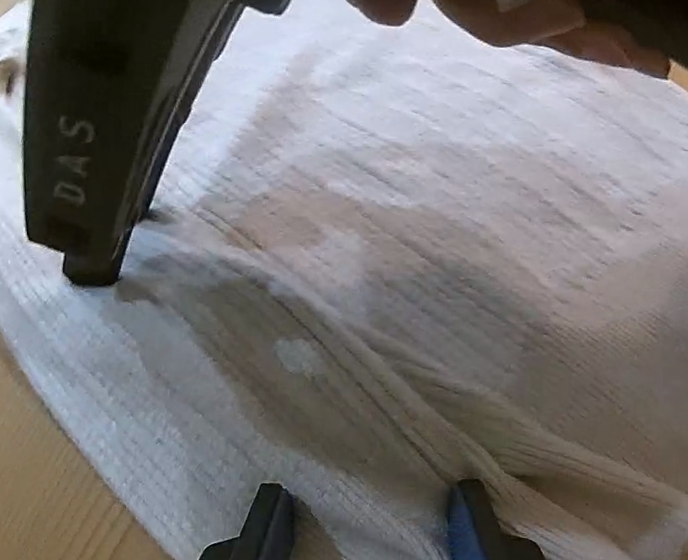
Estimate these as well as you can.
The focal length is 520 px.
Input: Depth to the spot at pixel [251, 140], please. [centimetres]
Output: 18.6cm
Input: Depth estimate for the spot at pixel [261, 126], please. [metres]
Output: 0.189m
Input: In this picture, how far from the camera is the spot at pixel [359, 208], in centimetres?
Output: 16.6cm
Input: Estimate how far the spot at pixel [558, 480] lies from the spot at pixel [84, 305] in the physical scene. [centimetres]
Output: 14.9cm
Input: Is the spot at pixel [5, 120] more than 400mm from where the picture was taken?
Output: no
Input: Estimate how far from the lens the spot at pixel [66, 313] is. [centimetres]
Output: 15.2cm
